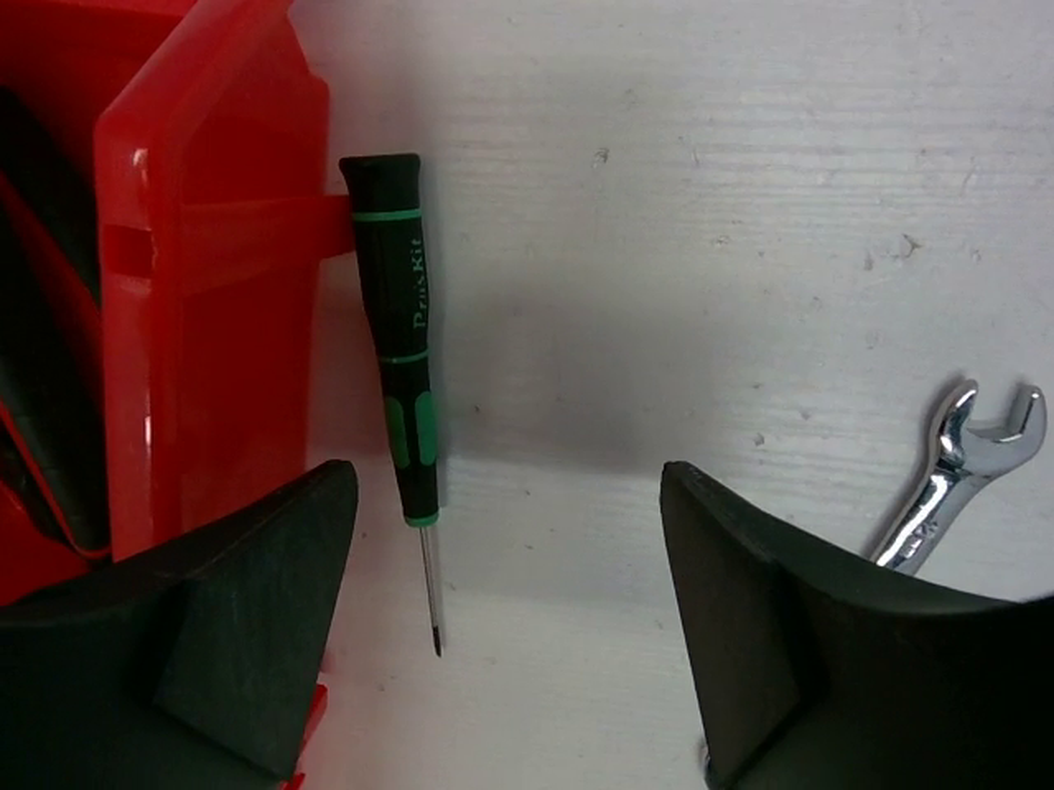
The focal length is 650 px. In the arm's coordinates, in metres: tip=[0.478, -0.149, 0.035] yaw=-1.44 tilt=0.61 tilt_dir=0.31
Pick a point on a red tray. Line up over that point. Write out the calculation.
Red tray: at (198, 297)
Going straight down, the gripper lands at: (519, 444)
Offset right in the image ≈ -0.047 m
Offset up in the image ≈ 0.046 m
Image right, in the arm's axes = (cos(yaw), sin(yaw)) = (cos(-1.44), sin(-1.44)) = (0.130, -0.991)
Image up, in the arm's axes = (-sin(yaw), cos(yaw)) = (0.991, 0.130)
Move = offset right · image right + offset up · image up = -0.047 · (0.130, -0.991) + 0.046 · (0.991, 0.130) = (0.039, 0.053) m
New position = tip + move = (0.478, -0.149) + (0.039, 0.053) = (0.517, -0.096) m
Distance to move = √(0.039² + 0.053²) = 0.066 m
Lined up before the move (within 0.02 m)? 0.066 ≥ 0.02, so no
